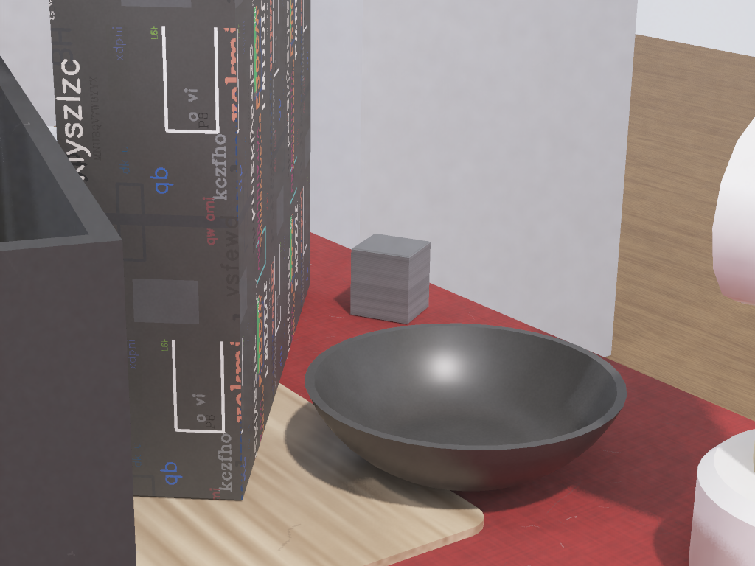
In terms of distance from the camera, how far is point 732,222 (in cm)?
35.9

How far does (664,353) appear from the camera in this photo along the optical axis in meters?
2.709

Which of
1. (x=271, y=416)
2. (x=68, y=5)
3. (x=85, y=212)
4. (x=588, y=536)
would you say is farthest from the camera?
(x=271, y=416)

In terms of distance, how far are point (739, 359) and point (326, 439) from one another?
2.316 metres

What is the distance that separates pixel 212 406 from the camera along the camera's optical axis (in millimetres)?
425

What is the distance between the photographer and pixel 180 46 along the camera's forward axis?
1.283ft

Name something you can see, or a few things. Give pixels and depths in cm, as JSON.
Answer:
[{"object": "bowl", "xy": [464, 402], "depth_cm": 49.3}]

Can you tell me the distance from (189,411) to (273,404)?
80 millimetres

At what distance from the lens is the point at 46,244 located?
280 millimetres

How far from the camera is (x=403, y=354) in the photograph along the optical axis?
49.7cm

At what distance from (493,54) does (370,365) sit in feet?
6.118

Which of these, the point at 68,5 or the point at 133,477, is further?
the point at 133,477

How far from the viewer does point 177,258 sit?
0.411 m

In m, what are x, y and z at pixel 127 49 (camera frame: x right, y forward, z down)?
(-0.068, 0.392, -0.063)

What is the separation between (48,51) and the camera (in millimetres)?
4294

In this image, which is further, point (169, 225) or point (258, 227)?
point (258, 227)

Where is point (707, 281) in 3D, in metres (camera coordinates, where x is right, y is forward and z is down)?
(0.707, 3.103, -0.002)

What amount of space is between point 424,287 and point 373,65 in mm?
1598
